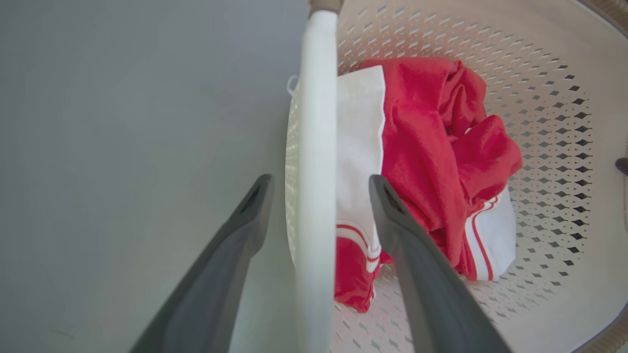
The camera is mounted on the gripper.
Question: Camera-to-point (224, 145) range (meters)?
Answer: around 0.212 m

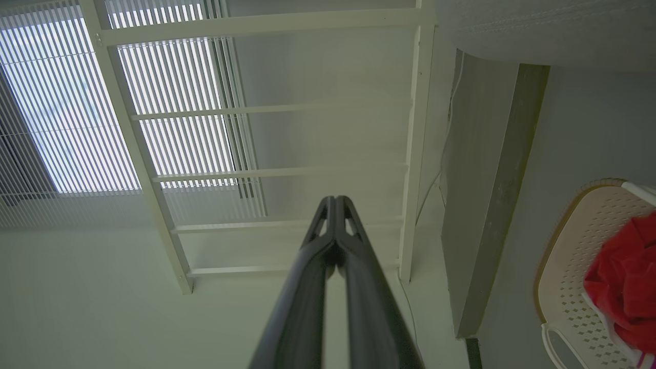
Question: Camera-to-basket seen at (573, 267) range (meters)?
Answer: around 0.407 m

